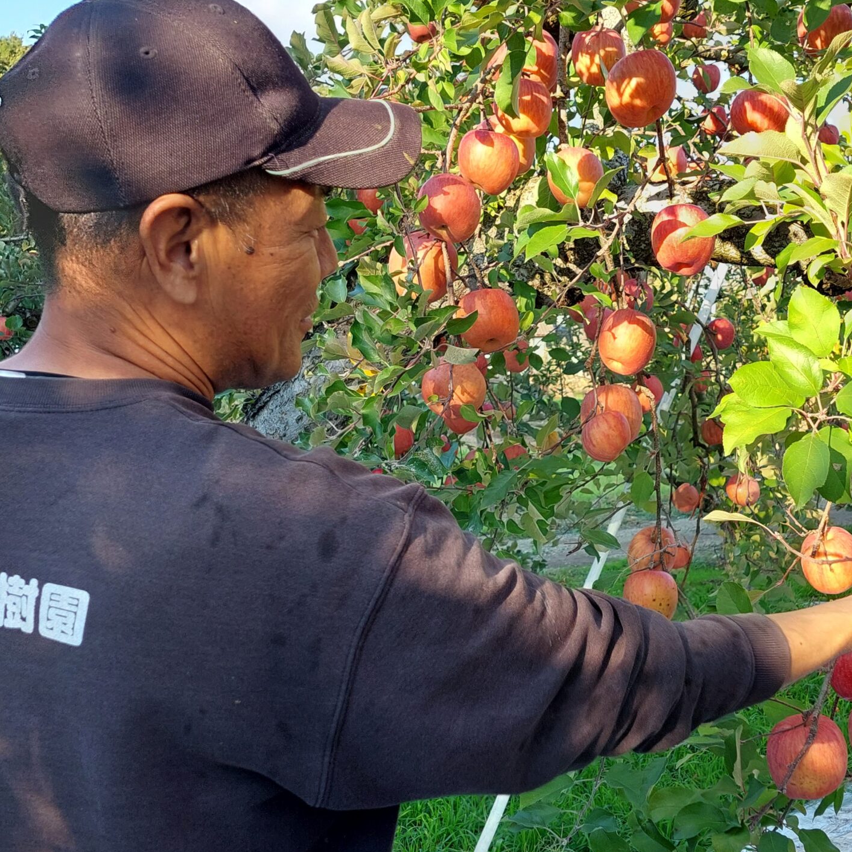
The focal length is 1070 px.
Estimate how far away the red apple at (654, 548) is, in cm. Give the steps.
Endpoints: (628, 543), (676, 543)
True size ≈ 7.8 cm
Size in the image = 676 - 628 = 48 px
Depth = focal length * true size / size in the image = 1070 * 7.8 / 48 = 173.9 cm
